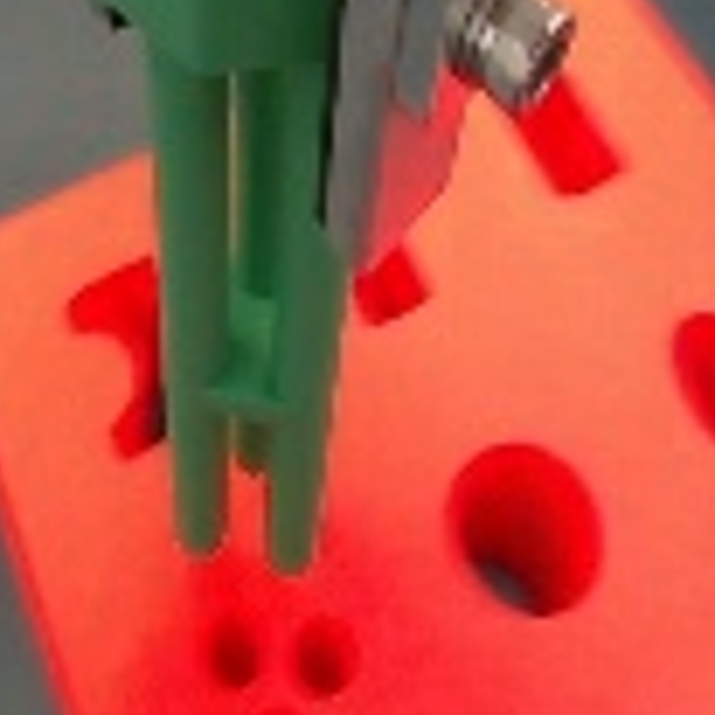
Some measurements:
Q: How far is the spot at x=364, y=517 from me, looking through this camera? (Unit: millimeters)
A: 268 millimeters
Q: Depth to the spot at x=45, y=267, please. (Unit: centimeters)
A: 28.5 centimeters
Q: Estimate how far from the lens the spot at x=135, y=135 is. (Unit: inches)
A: 14.6 inches
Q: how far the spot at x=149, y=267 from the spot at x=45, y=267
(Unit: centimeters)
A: 2.8 centimeters
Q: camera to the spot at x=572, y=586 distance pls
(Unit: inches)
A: 11.5 inches
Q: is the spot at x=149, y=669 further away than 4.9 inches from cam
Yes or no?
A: Yes
